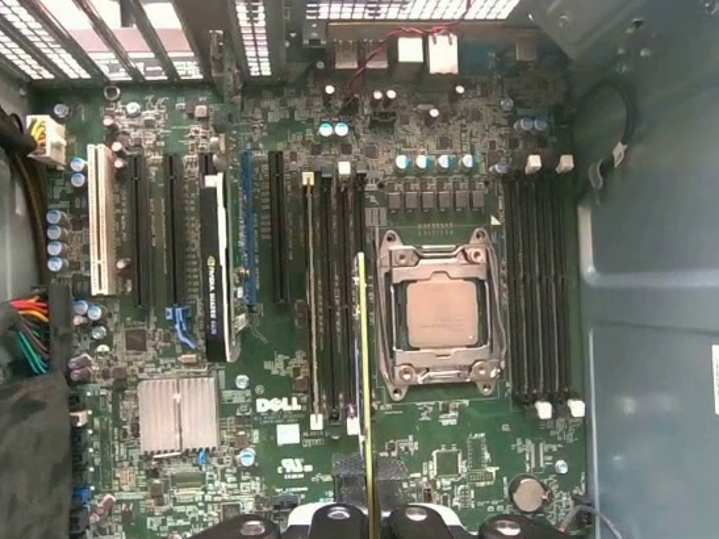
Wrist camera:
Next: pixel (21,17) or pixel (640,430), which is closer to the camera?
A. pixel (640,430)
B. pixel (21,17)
B.
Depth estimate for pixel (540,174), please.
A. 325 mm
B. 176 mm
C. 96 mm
A.
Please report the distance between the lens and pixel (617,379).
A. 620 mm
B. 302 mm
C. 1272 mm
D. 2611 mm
B.
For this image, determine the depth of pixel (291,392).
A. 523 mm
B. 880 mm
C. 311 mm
C.
